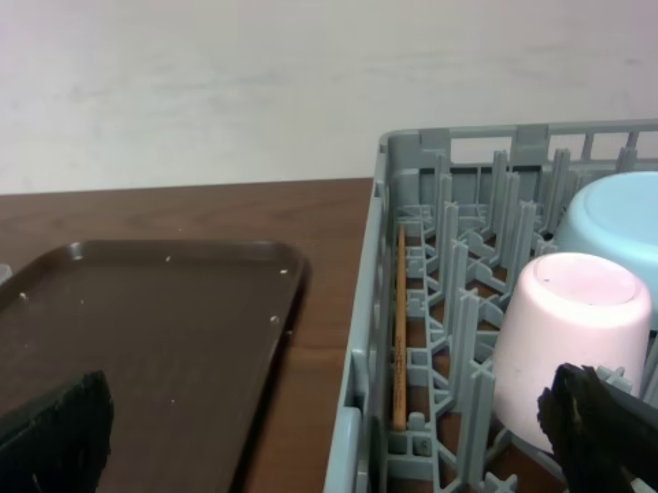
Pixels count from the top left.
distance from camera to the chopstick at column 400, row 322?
The chopstick at column 400, row 322 sits about 33.2 centimetres away.

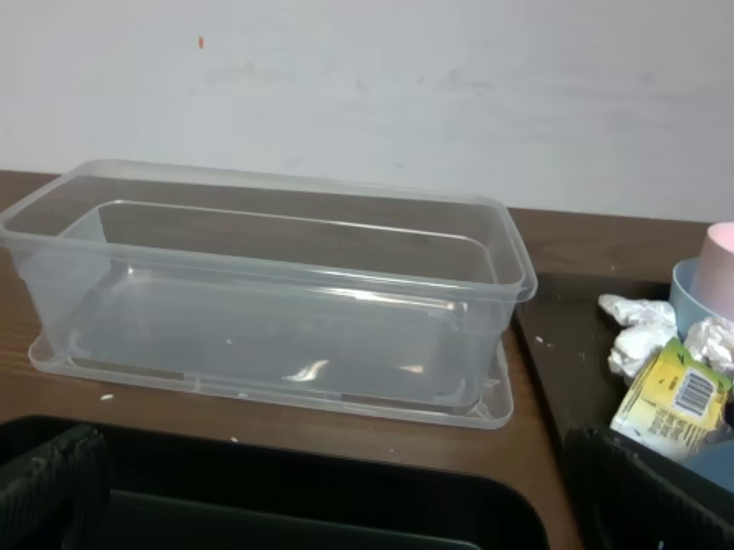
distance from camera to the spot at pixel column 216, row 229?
The spot at pixel column 216, row 229 sits about 38.8 centimetres away.

